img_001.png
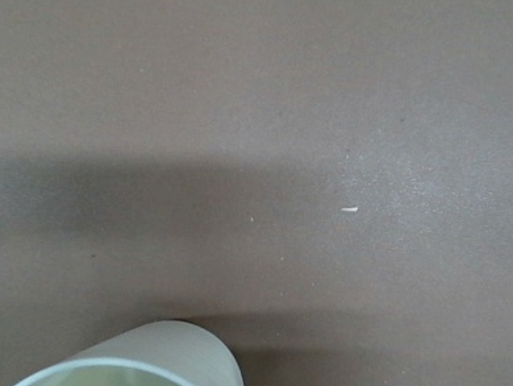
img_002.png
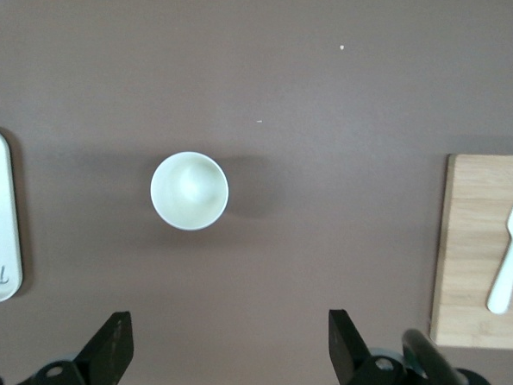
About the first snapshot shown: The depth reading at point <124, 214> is 20.3 cm.
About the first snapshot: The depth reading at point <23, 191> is 20.5 cm.
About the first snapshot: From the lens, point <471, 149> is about 19.7 cm away.
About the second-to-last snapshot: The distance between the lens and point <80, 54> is 20.5 cm.
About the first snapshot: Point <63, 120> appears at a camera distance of 20.5 cm.
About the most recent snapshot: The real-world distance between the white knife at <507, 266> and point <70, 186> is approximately 53.4 cm.
